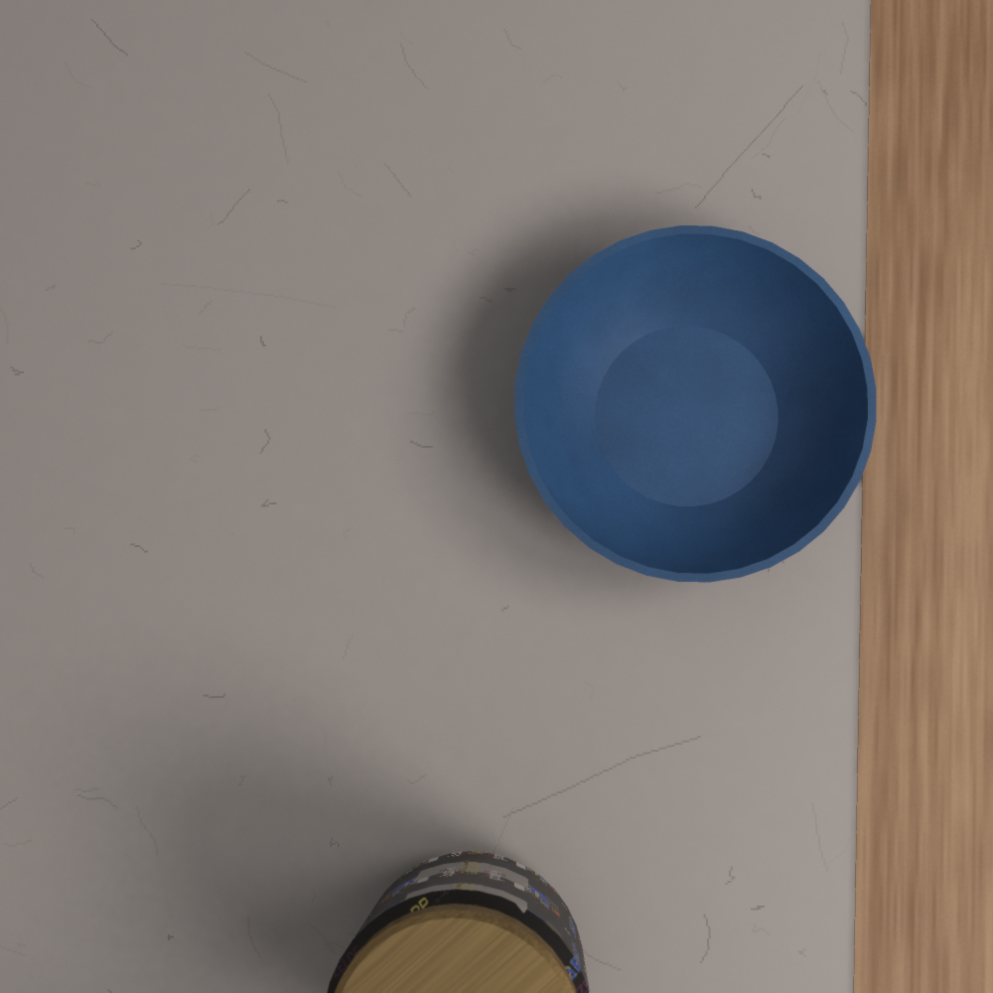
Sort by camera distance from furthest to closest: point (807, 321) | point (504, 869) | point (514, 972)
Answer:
point (807, 321) > point (504, 869) > point (514, 972)

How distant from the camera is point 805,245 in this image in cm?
57.9

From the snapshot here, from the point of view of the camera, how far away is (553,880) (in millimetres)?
557

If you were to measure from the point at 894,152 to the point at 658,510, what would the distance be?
16.1cm

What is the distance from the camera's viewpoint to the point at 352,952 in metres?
0.46

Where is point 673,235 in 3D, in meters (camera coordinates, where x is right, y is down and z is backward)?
(0.062, -0.091, -0.545)

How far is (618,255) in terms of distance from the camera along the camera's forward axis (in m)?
0.55

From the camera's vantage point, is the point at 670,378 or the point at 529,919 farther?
the point at 670,378

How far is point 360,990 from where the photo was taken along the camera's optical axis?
17.24 inches

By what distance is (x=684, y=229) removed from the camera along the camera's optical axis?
54.5cm

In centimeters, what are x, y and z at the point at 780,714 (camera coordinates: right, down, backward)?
(10.1, 7.8, -56.1)

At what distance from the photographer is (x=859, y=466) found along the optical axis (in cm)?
53.5

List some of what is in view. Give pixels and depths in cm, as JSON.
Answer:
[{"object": "bowl", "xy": [695, 403], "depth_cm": 56.9}]

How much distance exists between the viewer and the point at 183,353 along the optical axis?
0.58 meters

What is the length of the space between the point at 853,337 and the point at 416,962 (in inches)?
10.09

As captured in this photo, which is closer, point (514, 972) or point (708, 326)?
point (514, 972)

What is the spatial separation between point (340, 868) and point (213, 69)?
0.30 meters

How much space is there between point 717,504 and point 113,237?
24.5 centimetres
